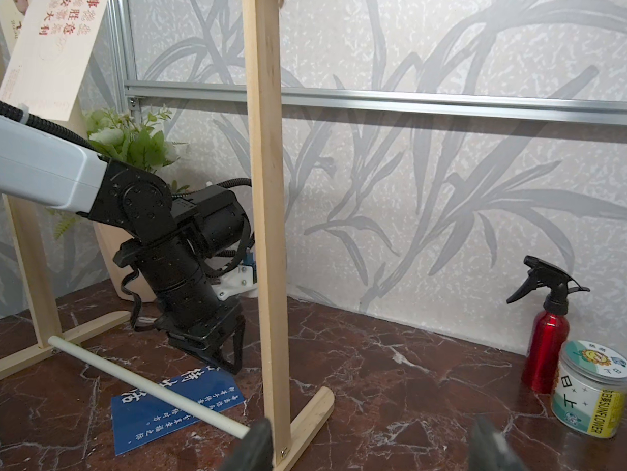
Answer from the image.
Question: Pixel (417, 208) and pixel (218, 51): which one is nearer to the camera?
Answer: Pixel (417, 208).

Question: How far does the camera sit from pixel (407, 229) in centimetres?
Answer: 65 centimetres.

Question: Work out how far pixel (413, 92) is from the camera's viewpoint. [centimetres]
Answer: 55 centimetres.

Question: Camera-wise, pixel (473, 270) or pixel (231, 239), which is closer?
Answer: Pixel (231, 239).

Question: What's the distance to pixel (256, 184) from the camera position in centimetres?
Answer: 29 centimetres.

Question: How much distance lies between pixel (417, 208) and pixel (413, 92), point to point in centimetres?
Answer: 19 centimetres.

